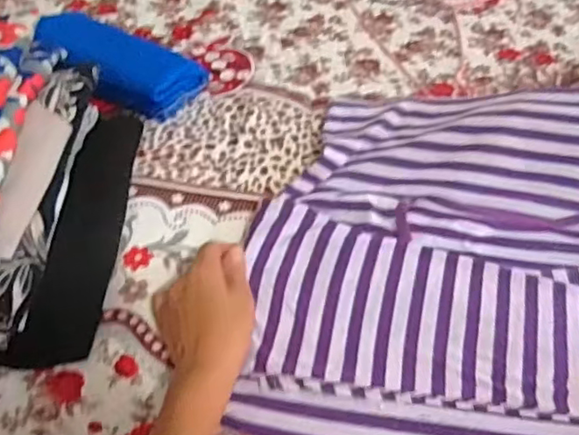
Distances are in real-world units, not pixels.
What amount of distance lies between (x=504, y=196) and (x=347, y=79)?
23.1cm

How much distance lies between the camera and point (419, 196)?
0.547 metres

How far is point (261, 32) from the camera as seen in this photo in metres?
0.726

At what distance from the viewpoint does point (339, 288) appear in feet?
1.623

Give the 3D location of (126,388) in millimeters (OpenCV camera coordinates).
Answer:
(-123, 129, 474)

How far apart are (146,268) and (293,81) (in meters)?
0.277

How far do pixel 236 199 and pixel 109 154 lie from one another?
5.49 inches

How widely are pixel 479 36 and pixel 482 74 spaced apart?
0.072 metres

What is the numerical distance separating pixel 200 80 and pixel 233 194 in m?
0.171

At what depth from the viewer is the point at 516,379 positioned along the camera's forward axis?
437mm

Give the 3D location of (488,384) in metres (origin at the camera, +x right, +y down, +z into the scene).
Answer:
(0.147, 0.121, 0.433)

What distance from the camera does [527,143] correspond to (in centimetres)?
55.8

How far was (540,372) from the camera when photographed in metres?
0.440

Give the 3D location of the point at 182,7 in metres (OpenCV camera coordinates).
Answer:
(-0.140, -0.280, 0.767)

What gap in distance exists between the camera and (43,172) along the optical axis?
49.0cm

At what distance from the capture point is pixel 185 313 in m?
0.452

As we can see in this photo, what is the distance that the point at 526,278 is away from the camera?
0.490 meters

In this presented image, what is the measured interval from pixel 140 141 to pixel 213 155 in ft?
0.259
